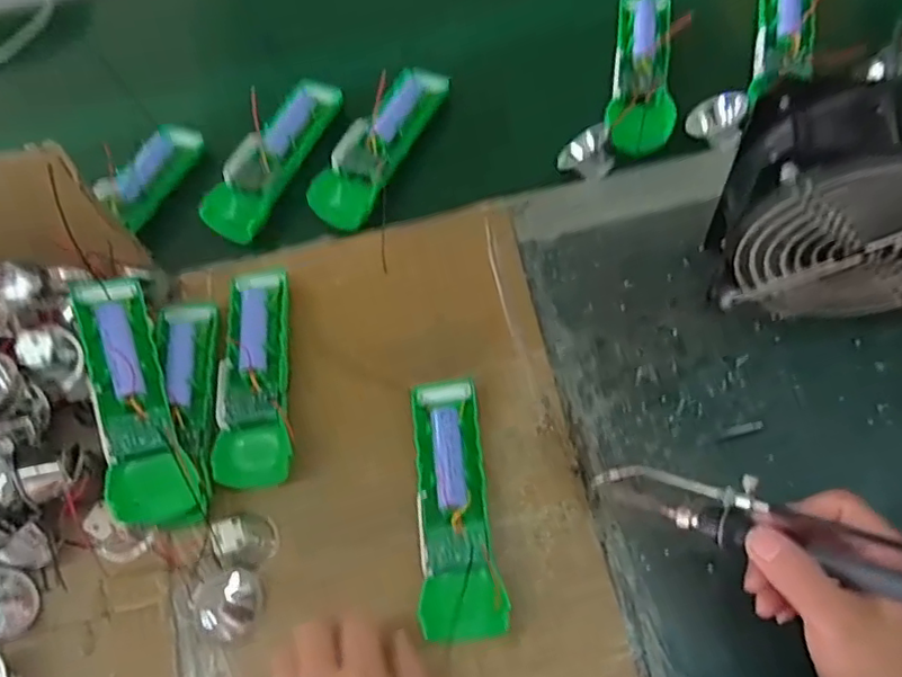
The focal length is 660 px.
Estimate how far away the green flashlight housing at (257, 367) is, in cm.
46.8
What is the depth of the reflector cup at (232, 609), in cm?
41.1
